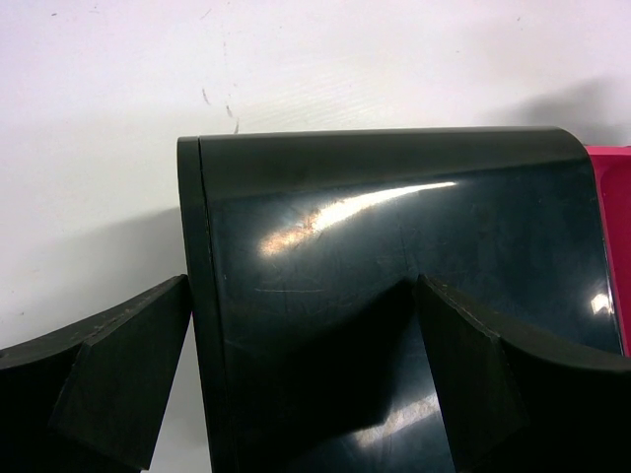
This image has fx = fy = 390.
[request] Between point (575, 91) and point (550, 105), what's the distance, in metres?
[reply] about 0.039 metres
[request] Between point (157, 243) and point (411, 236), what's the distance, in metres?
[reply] about 0.207 metres
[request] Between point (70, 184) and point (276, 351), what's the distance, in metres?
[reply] about 0.229 metres
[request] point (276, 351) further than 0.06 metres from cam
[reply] yep
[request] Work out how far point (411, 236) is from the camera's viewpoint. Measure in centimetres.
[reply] about 13.7 centimetres
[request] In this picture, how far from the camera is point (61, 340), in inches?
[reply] about 3.3 inches
